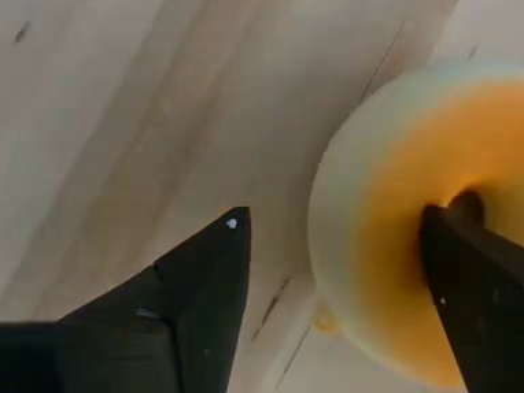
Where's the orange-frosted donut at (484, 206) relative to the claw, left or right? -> Right.
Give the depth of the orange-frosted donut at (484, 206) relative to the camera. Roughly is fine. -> 112 millimeters.
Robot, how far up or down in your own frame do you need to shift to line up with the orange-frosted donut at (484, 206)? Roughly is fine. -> Up: 5 millimeters.
